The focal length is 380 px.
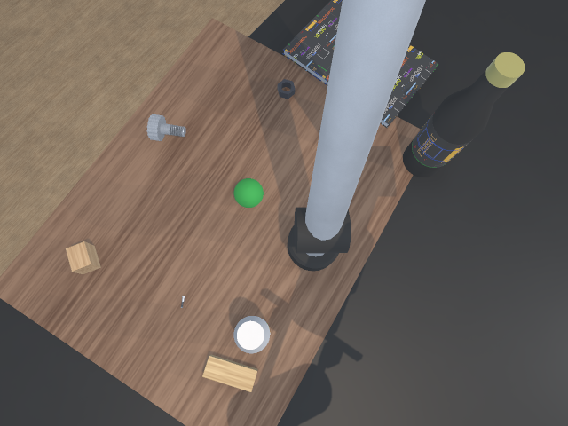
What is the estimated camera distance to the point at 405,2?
0.614 ft

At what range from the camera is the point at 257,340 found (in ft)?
1.365

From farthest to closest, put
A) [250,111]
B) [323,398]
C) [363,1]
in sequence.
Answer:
[250,111] → [323,398] → [363,1]

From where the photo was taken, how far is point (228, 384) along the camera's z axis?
0.484 metres

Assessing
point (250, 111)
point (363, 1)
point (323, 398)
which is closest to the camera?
point (363, 1)

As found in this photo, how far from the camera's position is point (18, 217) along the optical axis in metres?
1.464

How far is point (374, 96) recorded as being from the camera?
0.242 m

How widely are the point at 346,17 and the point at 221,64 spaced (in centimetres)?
47.4

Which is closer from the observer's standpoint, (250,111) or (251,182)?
(251,182)

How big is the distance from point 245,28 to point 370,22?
172.4 cm

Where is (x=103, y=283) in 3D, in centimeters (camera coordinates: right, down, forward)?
(-25.2, 9.8, 53.4)

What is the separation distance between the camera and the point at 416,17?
20.1 cm

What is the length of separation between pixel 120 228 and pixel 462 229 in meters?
0.507

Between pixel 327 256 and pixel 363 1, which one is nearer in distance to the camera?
pixel 363 1

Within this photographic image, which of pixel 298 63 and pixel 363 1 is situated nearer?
pixel 363 1

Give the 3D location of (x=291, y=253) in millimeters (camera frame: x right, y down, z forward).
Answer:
(10, 55, 522)

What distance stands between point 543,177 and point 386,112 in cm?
26.7

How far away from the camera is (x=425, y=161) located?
546 millimetres

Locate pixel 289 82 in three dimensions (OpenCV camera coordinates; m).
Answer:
(0.009, -0.211, 0.618)

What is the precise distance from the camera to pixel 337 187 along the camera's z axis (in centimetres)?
33.7

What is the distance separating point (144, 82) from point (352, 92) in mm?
1621

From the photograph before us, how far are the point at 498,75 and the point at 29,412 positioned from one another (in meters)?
0.673

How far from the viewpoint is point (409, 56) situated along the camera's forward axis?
0.642 m
